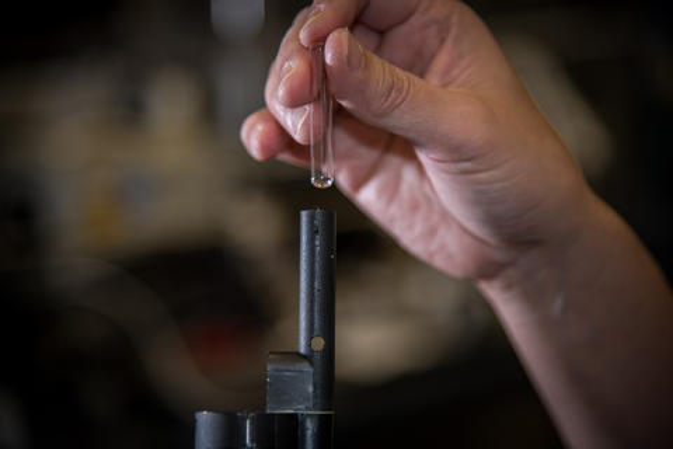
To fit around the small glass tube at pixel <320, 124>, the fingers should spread 9 mm.
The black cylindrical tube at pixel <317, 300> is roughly 13 mm across.
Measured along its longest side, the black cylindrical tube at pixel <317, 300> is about 76 mm.
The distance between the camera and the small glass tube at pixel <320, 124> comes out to 408 mm.
